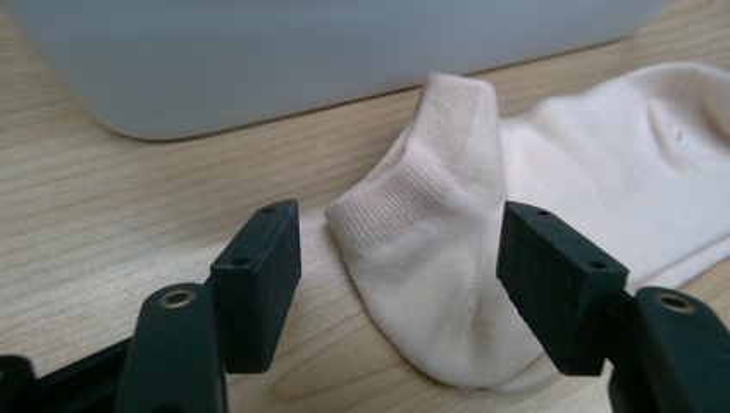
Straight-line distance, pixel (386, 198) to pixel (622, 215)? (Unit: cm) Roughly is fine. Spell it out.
ten centimetres
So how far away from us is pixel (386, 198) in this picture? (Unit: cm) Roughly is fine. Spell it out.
twelve centimetres
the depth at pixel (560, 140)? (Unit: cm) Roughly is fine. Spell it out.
fifteen centimetres
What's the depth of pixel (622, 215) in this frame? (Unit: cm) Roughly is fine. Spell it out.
fourteen centimetres
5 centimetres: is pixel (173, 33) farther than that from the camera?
yes
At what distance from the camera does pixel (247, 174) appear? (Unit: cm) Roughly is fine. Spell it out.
thirteen centimetres
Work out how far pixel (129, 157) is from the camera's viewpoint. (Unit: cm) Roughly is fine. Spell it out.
thirteen centimetres
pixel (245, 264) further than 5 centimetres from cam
yes
